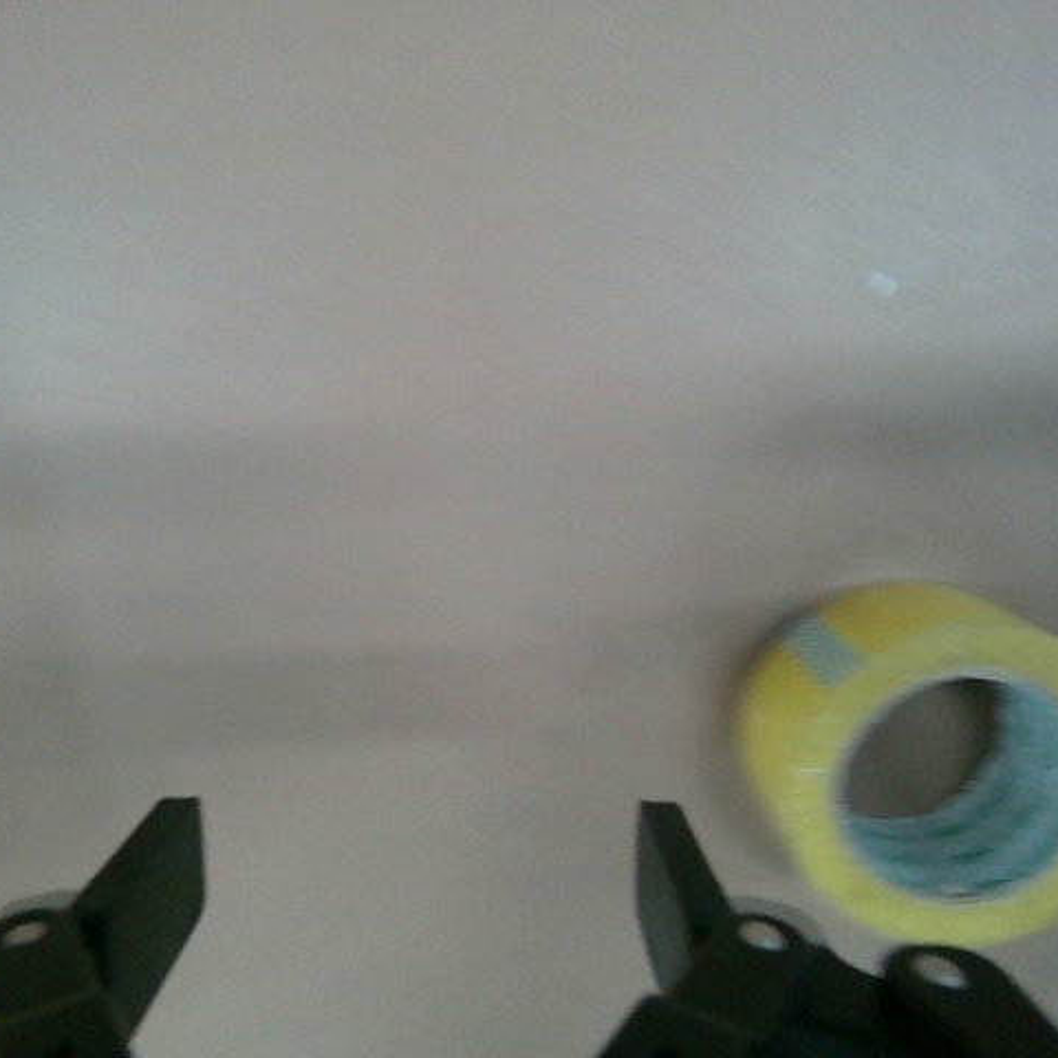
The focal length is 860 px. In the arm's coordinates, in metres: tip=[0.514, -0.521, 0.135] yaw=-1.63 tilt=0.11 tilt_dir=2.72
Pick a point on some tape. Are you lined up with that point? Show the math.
Tape: at (951, 761)
Spot straight below the gripper: (458, 638)
Error right in the picture ~ 0.176 m
Error up in the picture ~ -0.048 m
Picture right, in the arm's axes = (cos(yaw), sin(yaw)) = (cos(-1.63), sin(-1.63)) = (-0.059, -0.998)
Picture up, in the arm's axes = (-sin(yaw), cos(yaw)) = (0.998, -0.059)
Move = error right * picture right + error up * picture up = 0.176 * (-0.059, -0.998) + (-0.048) * (0.998, -0.059) = (-0.058, -0.173) m
Target = tip + move = (0.514, -0.521) + (-0.058, -0.173) = (0.456, -0.694) m
Distance to move = sqrt((-0.058)**2 + (-0.173)**2) = 0.182 m
Lined up (within 0.02 m)? 0.182 >= 0.02, so no
